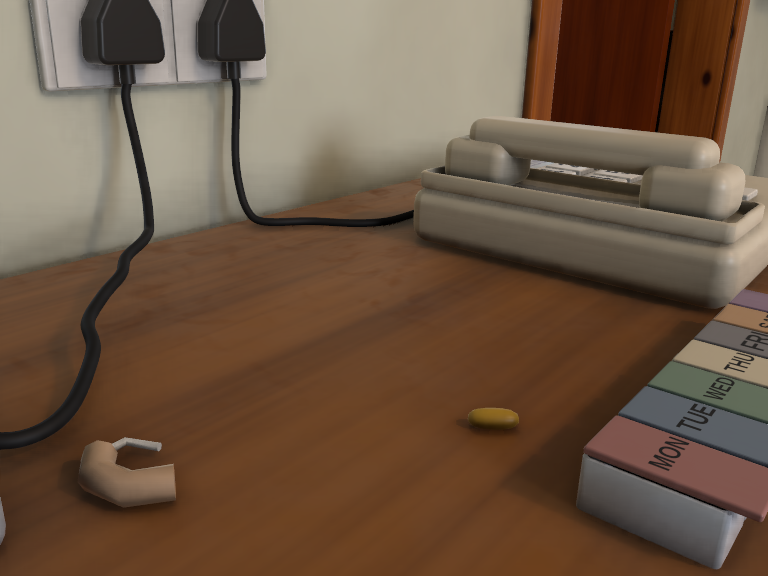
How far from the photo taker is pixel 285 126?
0.602 m

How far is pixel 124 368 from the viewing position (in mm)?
318

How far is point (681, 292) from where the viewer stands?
0.401m

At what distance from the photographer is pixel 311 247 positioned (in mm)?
497

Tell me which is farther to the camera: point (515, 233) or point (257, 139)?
point (257, 139)

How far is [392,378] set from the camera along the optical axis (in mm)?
315

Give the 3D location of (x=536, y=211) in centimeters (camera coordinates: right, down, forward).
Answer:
(9.7, -4.9, 45.1)

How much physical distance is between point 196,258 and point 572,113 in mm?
1470

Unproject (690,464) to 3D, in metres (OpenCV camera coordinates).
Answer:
(0.093, 0.054, 0.216)

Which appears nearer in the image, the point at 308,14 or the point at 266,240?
the point at 266,240

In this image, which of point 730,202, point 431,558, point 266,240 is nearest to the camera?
point 431,558

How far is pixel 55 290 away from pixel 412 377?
0.224 m

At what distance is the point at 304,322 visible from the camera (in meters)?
0.372

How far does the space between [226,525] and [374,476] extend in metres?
0.053

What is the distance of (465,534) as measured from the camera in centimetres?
21.9

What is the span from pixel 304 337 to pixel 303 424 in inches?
3.24

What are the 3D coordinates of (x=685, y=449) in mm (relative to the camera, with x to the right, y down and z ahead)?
(95, 51, 224)

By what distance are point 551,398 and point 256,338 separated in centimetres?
14.5

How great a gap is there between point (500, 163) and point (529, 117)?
463mm

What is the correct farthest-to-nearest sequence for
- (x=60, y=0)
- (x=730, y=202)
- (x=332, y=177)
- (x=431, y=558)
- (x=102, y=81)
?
(x=332, y=177), (x=102, y=81), (x=60, y=0), (x=730, y=202), (x=431, y=558)

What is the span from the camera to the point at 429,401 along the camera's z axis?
296 mm

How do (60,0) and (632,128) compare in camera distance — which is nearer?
(60,0)

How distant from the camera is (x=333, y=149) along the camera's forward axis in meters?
0.654
